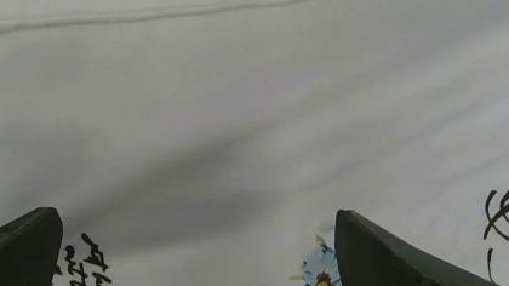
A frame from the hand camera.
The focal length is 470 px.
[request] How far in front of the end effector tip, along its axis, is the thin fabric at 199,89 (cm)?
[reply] approximately 5.6 cm
